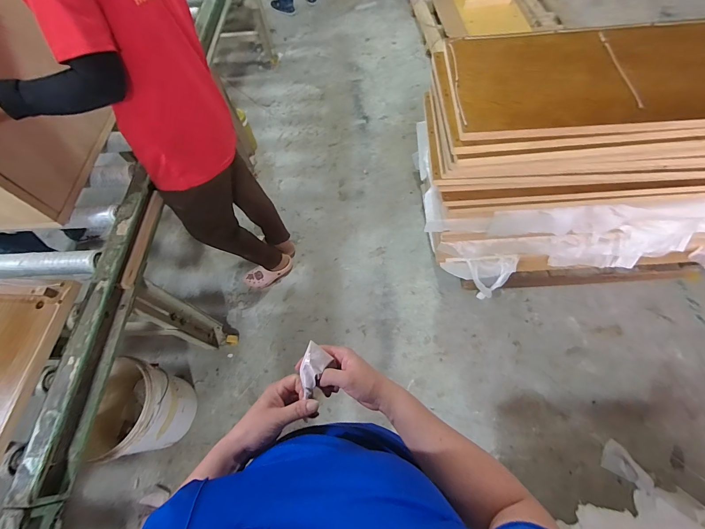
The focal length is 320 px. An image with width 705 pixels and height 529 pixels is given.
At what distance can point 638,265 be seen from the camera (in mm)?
1411

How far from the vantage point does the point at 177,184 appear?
93.6cm

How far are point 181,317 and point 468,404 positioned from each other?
112.3cm

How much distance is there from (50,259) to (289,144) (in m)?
1.468

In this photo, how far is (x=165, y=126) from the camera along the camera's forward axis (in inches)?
31.46

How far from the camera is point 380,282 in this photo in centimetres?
156.8

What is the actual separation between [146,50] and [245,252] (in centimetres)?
79.3

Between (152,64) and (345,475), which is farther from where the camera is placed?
(152,64)

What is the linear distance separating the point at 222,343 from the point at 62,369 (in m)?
0.683

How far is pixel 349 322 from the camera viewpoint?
146.4 cm

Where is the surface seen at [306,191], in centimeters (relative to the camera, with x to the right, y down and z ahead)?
(-25.8, -41.0, 183.1)

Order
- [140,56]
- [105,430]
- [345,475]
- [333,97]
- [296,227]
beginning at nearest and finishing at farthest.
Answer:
[345,475] < [140,56] < [105,430] < [296,227] < [333,97]

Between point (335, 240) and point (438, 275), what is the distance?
550mm

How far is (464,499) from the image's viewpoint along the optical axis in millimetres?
370

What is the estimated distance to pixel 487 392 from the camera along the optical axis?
1293mm

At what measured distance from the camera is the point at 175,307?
1.083 m

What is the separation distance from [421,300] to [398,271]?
184 millimetres

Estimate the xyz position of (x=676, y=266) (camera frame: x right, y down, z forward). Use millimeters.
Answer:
(1398, 7, 1401)

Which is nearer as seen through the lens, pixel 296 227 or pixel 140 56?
pixel 140 56

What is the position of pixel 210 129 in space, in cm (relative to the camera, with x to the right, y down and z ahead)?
(-39.1, -37.1, 89.2)

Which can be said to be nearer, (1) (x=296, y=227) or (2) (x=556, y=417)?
(2) (x=556, y=417)

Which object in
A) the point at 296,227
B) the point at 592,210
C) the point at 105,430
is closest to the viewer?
the point at 592,210

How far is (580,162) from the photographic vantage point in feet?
3.007
